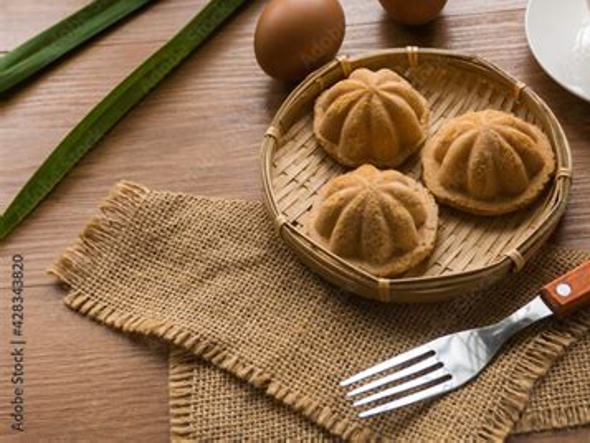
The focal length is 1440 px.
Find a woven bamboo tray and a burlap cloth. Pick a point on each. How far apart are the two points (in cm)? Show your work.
Woven bamboo tray: pixel (456, 228), depth ≈ 75.1 cm
Burlap cloth: pixel (331, 333), depth ≈ 71.7 cm
Gap across the image ≈ 8.2 cm
Depth gap = 75.1 - 71.7 = 3.4 cm
Distance = sqrt(gap across the image^2 + depth gap^2) = sqrt(8.2^2 + 3.4^2) = 8.9 cm
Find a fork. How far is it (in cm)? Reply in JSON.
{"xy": [552, 300], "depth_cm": 70.8}
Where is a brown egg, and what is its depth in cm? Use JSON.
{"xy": [298, 32], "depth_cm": 79.6}
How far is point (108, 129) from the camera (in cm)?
80.4
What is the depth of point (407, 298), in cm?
71.2
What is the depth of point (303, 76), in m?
0.815
